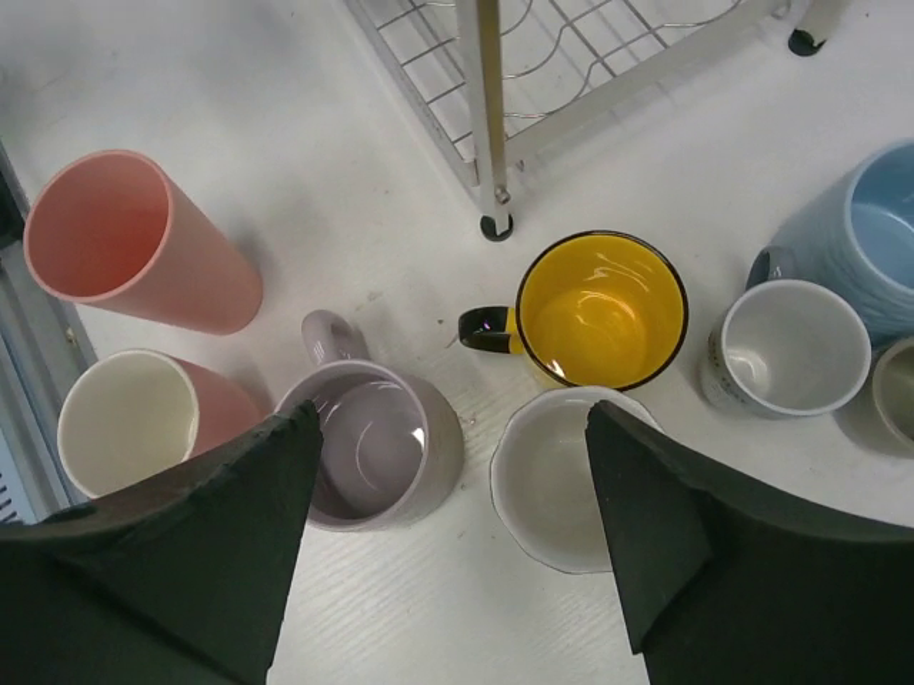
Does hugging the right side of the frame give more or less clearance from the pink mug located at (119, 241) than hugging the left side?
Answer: more
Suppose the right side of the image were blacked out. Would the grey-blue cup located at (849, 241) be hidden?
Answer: yes
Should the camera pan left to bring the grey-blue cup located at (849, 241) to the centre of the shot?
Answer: no
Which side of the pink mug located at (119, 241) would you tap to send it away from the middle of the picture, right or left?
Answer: right
